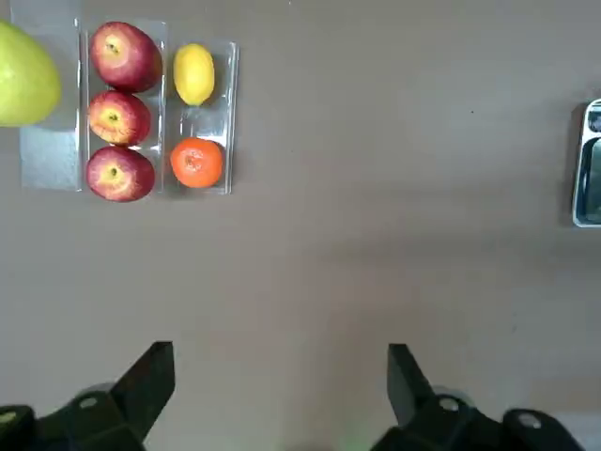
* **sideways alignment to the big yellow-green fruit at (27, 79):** left: 29.0 centimetres
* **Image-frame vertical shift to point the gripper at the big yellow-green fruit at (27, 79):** up
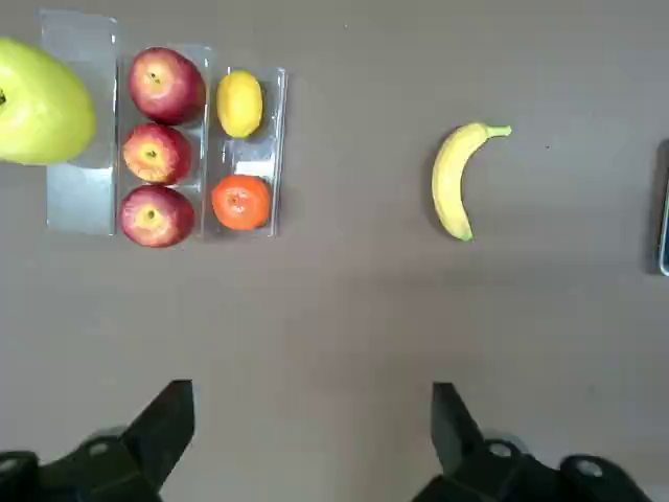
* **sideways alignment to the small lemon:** left: 12.1 centimetres
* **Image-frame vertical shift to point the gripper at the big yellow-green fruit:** up
